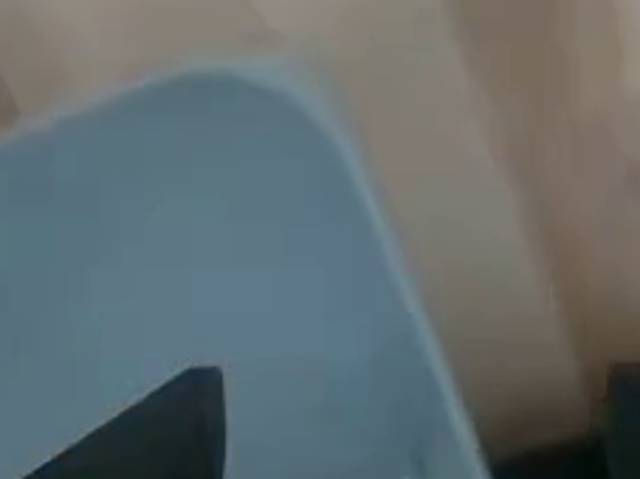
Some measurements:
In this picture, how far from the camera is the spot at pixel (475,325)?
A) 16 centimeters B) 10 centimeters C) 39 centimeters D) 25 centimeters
D
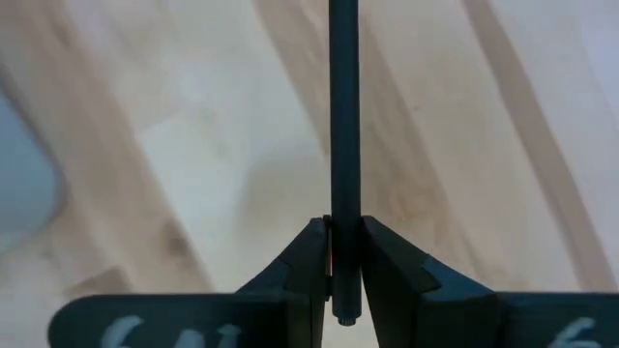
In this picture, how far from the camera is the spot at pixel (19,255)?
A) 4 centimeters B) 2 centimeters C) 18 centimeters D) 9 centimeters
C
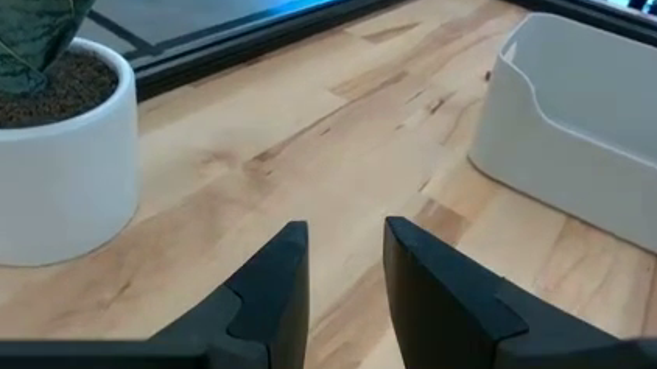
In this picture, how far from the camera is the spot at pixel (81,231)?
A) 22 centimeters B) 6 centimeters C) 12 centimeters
A
